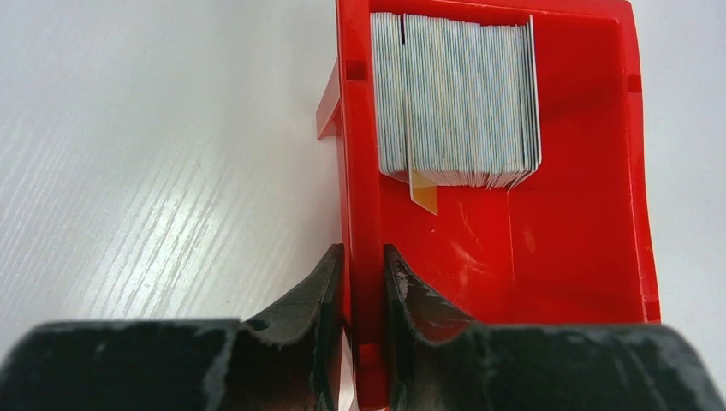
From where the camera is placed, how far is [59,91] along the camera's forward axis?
0.163m

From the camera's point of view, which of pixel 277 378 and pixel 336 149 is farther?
pixel 336 149

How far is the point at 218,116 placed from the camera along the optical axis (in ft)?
0.589

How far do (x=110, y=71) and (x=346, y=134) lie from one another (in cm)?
12.8

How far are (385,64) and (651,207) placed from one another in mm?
225

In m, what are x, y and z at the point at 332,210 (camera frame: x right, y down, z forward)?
(-0.019, 0.002, 0.192)

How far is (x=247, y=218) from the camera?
181 mm

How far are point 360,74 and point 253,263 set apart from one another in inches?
4.26

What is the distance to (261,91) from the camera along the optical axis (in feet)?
0.607

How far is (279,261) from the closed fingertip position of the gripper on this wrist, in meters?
0.056

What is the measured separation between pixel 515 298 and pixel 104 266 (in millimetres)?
210

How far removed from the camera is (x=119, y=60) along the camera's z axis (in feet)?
0.556

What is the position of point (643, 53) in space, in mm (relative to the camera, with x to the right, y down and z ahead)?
(186, -104, 248)

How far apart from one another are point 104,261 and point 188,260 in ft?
0.115

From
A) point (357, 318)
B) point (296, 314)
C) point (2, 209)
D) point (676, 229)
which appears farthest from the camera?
point (676, 229)

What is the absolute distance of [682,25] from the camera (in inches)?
10.14

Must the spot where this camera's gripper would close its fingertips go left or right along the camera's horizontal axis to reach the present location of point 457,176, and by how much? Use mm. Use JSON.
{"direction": "right", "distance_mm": 35}

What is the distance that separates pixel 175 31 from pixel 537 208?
7.92 inches

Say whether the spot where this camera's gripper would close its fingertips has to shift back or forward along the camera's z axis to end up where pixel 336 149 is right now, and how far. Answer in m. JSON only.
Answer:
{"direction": "forward", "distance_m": 0.044}

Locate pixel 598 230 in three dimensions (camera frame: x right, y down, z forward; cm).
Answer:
(9.8, 1.0, 15.7)

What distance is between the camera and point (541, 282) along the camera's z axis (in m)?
0.193

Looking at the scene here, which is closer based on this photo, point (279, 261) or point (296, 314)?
point (296, 314)

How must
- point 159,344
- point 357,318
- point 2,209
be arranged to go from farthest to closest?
point 2,209 → point 357,318 → point 159,344

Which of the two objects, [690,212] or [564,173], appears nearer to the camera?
[564,173]

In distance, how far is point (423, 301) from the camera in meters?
0.087

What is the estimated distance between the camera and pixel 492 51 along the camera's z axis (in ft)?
0.428

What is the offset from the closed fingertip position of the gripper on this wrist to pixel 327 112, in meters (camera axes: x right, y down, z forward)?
(-0.017, -0.061, 0.018)
